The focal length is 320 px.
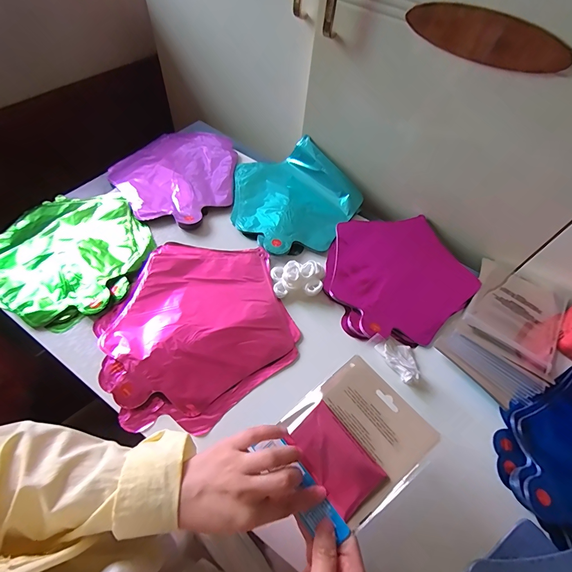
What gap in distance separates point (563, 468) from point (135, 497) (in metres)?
0.477

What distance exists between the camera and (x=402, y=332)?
464 mm

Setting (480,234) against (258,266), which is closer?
(258,266)

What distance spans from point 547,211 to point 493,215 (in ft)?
0.275

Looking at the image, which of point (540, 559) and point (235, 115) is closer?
point (540, 559)

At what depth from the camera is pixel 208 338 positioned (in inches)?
16.98

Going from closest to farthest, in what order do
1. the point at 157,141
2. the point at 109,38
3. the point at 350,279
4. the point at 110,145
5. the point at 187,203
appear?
the point at 350,279, the point at 187,203, the point at 157,141, the point at 110,145, the point at 109,38

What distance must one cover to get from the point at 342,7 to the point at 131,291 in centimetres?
50.2

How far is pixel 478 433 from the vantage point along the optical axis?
408mm

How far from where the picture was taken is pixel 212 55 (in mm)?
1040

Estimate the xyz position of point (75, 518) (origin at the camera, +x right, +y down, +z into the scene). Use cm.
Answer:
(-18.6, 20.5, 28.6)

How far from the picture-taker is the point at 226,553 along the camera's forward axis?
42.0 centimetres

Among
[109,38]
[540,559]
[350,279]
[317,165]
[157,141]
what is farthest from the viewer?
[109,38]

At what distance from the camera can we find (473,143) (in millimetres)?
616

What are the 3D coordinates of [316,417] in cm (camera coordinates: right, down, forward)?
(3.2, 13.7, 33.7)

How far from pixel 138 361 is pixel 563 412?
1.832 ft

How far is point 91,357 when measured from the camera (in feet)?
1.370

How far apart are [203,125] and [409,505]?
0.802 metres

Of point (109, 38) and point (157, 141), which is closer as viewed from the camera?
point (157, 141)

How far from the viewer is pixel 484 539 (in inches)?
13.82

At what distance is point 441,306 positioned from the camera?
49.0cm

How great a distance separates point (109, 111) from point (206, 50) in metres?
0.371

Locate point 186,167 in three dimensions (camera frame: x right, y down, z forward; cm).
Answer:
(-19.1, -22.7, 62.2)
